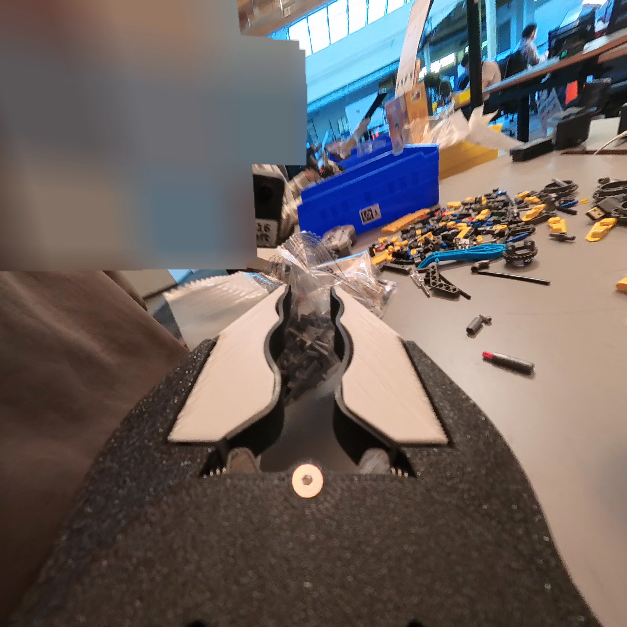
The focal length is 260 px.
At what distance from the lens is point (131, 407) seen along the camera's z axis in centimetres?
21.8

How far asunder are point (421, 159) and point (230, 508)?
0.576 meters

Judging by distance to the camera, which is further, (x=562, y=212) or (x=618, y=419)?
(x=562, y=212)

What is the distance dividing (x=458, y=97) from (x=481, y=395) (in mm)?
4475

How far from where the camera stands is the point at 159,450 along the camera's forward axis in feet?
0.199

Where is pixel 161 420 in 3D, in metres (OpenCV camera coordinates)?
(-0.039, 0.027, 0.067)

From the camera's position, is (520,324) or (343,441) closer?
(343,441)

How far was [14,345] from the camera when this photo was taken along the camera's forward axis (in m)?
0.159

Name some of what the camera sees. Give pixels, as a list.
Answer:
- clear bag (305,339)

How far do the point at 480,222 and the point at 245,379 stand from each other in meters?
0.426

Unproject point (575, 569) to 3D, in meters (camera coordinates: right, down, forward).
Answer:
(0.109, 0.107, 0.109)

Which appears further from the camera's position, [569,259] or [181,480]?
[569,259]

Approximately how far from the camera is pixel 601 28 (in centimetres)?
338.8

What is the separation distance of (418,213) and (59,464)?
0.565 metres

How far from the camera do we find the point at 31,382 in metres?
0.157

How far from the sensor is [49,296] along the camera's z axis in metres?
0.198

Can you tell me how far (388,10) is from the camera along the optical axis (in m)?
4.904

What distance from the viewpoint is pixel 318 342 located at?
6.14 inches
